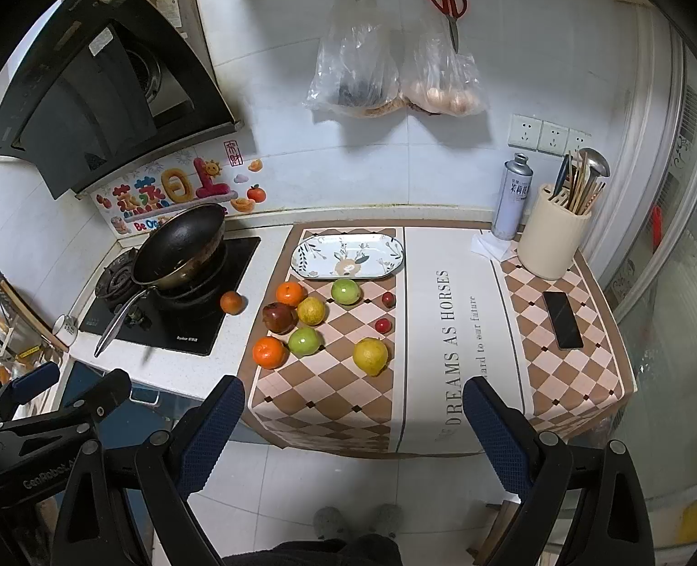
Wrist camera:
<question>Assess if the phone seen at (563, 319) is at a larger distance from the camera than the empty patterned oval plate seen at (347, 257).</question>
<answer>No</answer>
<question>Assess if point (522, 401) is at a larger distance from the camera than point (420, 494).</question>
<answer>No</answer>
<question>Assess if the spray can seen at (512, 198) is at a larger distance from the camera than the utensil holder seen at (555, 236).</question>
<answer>Yes</answer>
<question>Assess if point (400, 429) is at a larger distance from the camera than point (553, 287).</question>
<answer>No</answer>
